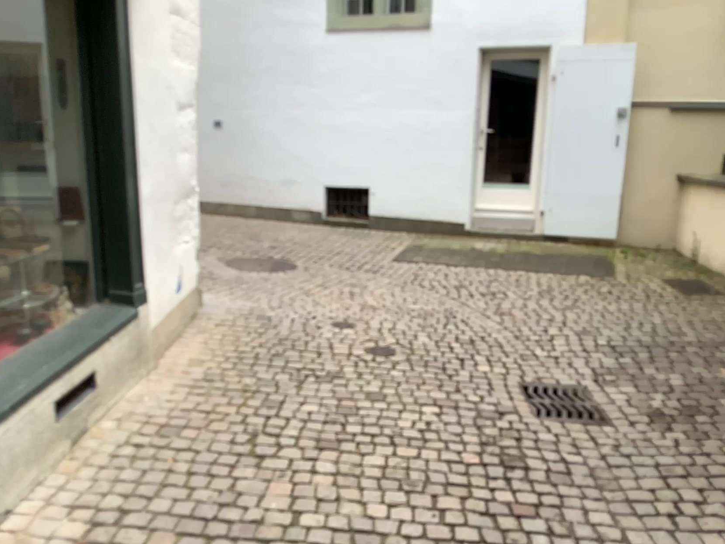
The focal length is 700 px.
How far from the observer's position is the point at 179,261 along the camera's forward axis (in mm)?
4758

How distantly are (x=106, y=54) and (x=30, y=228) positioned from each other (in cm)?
96

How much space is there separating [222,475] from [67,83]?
2.07m

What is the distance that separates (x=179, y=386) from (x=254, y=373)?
18.1 inches

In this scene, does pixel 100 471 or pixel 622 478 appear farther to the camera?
pixel 622 478

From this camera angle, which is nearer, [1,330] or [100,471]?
[100,471]

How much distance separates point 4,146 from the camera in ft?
11.4

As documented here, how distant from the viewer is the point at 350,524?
2536mm

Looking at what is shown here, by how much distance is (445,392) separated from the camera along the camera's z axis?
388 centimetres

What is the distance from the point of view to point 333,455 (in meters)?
3.07

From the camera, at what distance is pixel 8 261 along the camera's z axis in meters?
3.41

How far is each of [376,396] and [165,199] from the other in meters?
1.85

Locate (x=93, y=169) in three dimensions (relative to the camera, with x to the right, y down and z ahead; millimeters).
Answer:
(-1374, -523, 3529)

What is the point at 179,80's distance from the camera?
4600 millimetres

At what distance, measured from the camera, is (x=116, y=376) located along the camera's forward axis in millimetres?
3449

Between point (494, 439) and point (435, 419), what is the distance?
1.07 ft

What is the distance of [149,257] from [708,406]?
326 cm

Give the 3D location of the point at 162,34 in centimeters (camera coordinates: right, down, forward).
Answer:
(-120, -142, 417)

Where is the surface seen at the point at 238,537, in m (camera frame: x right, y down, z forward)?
(-0.43, 0.93, 2.40)

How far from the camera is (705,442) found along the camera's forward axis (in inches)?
133
